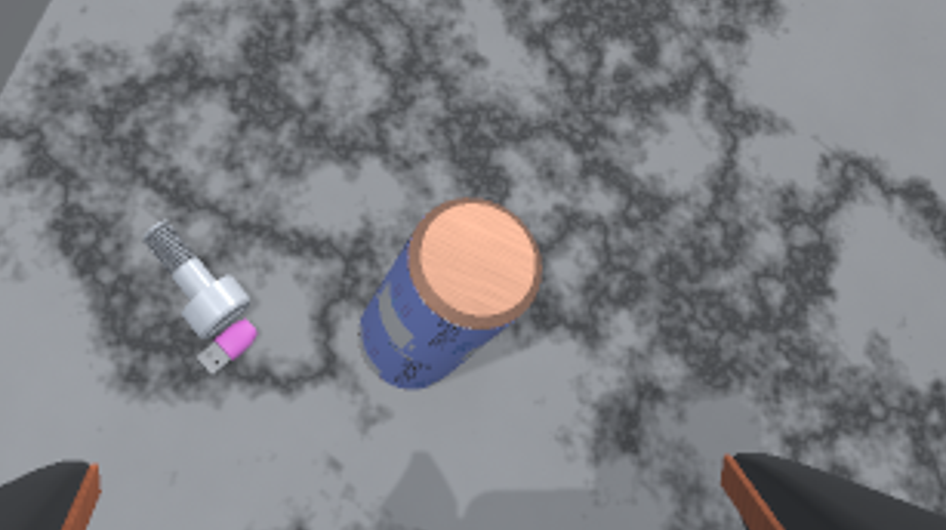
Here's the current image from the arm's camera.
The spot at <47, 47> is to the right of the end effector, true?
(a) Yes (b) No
(b) No
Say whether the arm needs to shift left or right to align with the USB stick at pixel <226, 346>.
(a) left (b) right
(a) left
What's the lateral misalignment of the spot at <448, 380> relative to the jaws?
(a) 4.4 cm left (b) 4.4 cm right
(b) 4.4 cm right
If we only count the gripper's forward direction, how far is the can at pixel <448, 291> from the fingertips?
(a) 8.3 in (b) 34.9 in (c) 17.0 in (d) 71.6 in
(a) 8.3 in
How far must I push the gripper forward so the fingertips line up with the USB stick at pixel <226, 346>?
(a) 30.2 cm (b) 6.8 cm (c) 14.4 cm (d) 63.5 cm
(a) 30.2 cm
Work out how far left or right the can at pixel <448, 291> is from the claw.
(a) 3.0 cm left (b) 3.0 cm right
(b) 3.0 cm right
